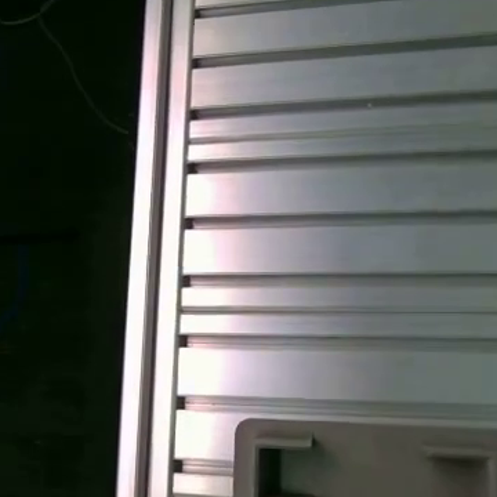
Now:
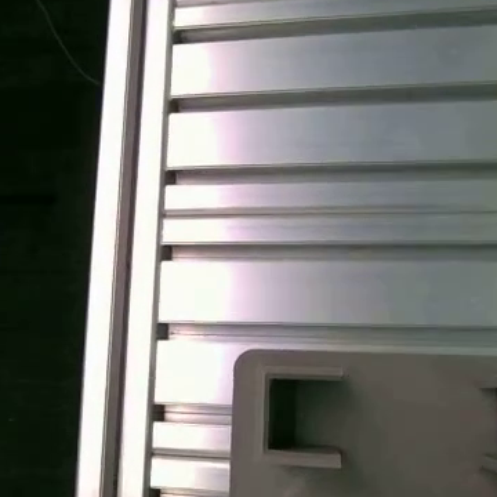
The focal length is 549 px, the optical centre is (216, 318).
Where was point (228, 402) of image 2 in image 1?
[231, 459]
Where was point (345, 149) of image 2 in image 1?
[322, 260]
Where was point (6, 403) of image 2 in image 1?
[34, 428]
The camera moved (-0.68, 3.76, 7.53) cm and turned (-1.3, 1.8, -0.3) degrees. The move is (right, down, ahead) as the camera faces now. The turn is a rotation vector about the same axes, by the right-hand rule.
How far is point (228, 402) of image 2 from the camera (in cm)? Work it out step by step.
Same point in image 1: (231, 459)
Lens distortion: small
With the camera's turn undone = (231, 459) rotated by (1.3, -1.8, 0.3) degrees = (213, 446)
Parallax in y = 446 − 402 = 44 px
Pixels from centre = 446 − 318 = 128 px
Depth = (focal length × move down − pixels from centre × move ahead) / parallax = (549 × 3.76 − 128 × 7.53) / 44 = (2064.24 − 963.84) / 44 = 1100.4 / 44 = 25.0 cm
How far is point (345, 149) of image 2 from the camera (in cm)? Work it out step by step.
Same point in image 1: (322, 260)
Lens distortion: small
With the camera's turn undone = (322, 260) rotated by (1.3, -1.8, 0.3) degrees = (305, 248)
Parallax in y = 248 − 149 = 99 px
Pixels from centre = 248 − 318 = -70 px
Depth = (focal length × move down − pixels from centre × move ahead) / parallax = (549 × 3.76 − (-70) × 7.53) / 99 = (2064.24 − (-527.1)) / 99 = 2591.34 / 99 = 26.2 cm
